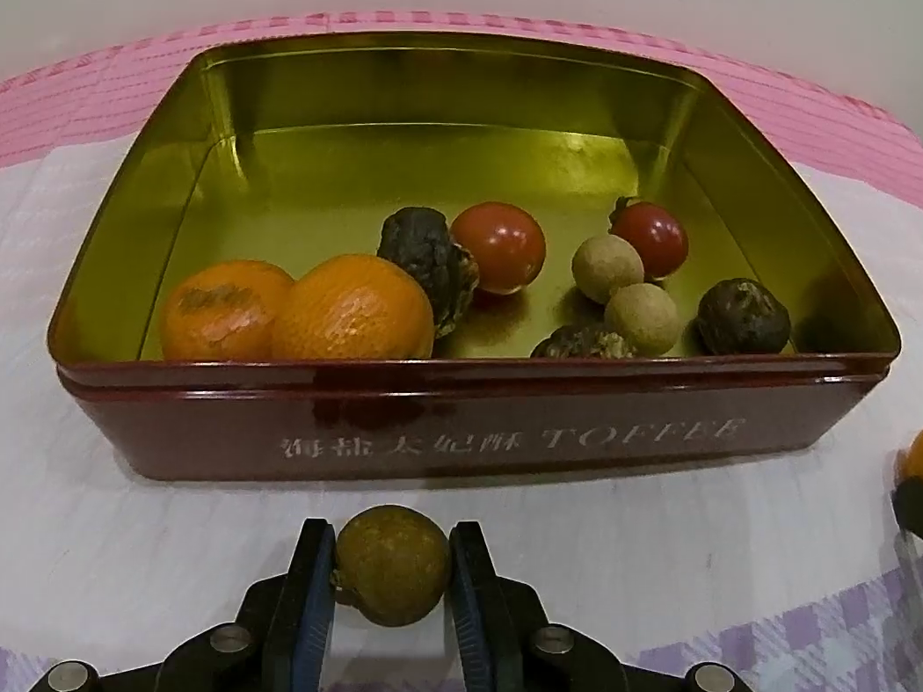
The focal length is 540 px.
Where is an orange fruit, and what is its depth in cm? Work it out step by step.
Position in the image: (353, 309)
Opposite edges: (282, 306), (430, 306)
Size in the image = 430 - 282 = 148 px
Actual size: about 3.2 cm
Distance = focal length * actual size / size in the image = 540 * 3.2 / 148 = 11.7 cm
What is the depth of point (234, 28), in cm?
31.3
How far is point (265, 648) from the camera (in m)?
0.076
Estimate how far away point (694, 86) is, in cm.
19.5
